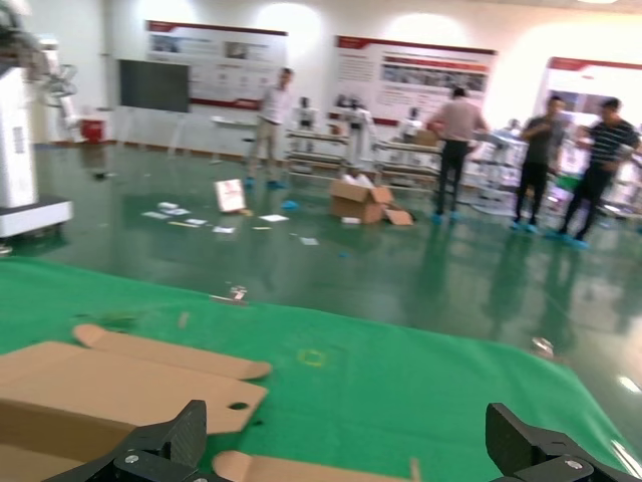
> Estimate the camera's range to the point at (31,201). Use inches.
About 110.1 in.
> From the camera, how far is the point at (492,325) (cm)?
Looks like 241.1 cm.
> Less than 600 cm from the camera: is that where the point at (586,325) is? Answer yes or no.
Yes
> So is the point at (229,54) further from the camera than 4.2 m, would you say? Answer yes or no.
Yes
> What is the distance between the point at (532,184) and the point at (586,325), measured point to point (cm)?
Just about 208.2 cm.
